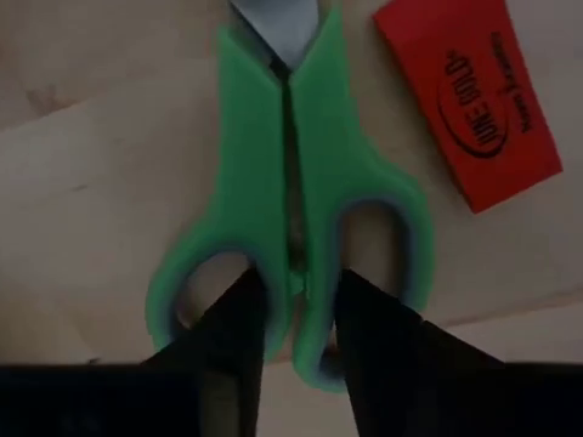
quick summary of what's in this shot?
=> A dimly lit view from above of a pair of scissors lying on a wooden surface next to a small red printed block, with black gripper fingers reaching in from below.
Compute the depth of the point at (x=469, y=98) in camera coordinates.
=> 85mm
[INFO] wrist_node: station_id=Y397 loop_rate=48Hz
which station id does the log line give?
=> The station id is Y397.
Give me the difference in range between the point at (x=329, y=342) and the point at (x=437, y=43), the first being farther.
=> 34mm
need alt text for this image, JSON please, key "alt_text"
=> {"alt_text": "Dim overhead view of green-handled scissors and a red block on a light wooden surface, with dark gripper fingers at the bottom edge"}
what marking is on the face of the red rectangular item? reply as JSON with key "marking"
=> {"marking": "dark printed lettering with a curved line around part of it"}
